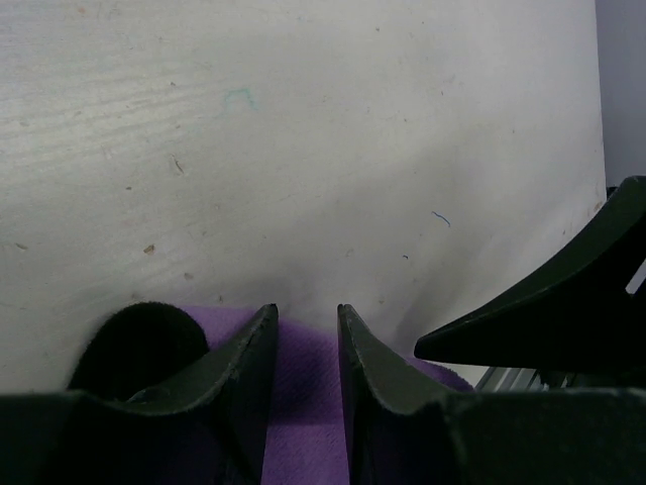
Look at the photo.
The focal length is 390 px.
point <530, 235> vs point <70, 141> closest: point <70, 141>
point <258, 425> depth (from camera): 10.6 cm
point <258, 425> / point <242, 35> distance: 13.6 cm
3D dist point <290, 287> to point <530, 235>: 27.8 cm
measured depth of point <564, 210>: 42.8 cm
point <178, 159> or point <290, 287> farther away: point <290, 287>
depth to point <242, 35>: 14.8 cm
point <178, 159> to point <70, 141> straight line: 3.1 cm
